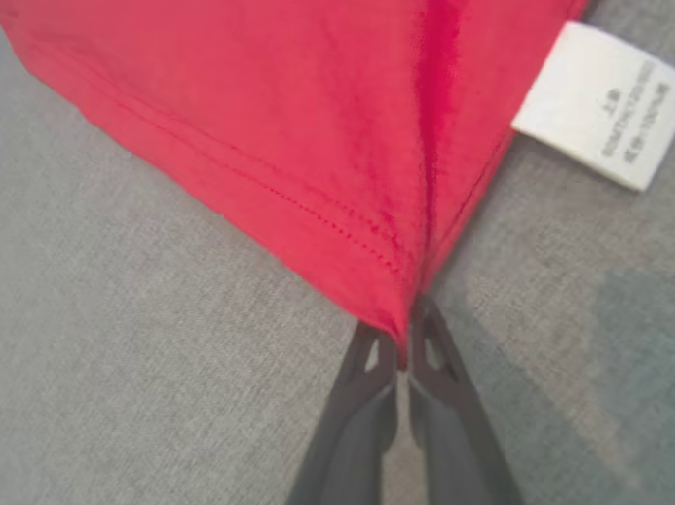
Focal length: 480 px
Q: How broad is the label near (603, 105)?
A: The physical width of the label near (603, 105) comes out to 0.030 m.
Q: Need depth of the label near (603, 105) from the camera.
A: The label near (603, 105) lies at roughly 0.098 m from the camera.
